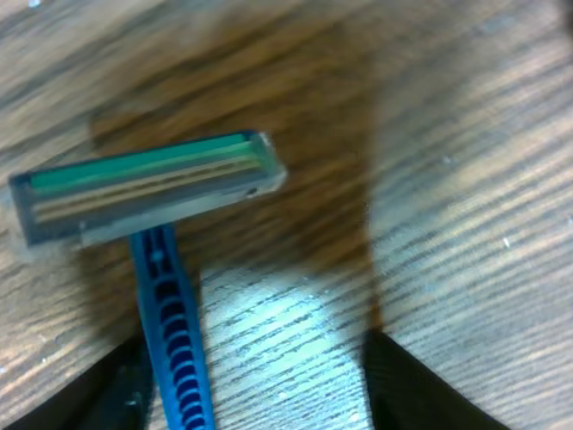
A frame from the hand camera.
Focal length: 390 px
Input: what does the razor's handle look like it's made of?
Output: plastic, by the look of it
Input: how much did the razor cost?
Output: can't tell from the photo
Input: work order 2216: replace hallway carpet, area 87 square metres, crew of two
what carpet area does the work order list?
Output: 87 square metres
Input: Estimate, in the real 3D scene, the distance from point [330, 354] to the blue razor near [148, 189]. I need it in cm. Tell me briefly.
Output: Roughly 6.2 centimetres in a straight line.
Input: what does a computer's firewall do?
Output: filters network traffic to block unwanted connections
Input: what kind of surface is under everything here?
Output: it's a brown surface with a wood-like grain, shiny where the light hits it.
